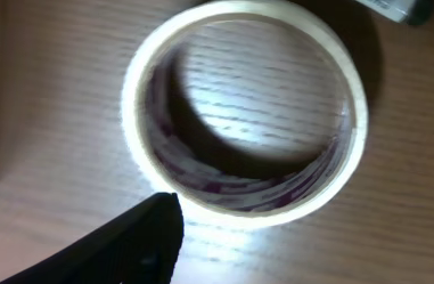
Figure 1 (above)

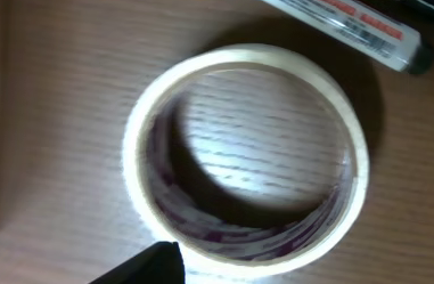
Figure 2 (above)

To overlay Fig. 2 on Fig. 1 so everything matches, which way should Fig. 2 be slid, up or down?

up

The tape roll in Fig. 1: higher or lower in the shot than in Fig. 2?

higher

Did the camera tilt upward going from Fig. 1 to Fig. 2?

yes

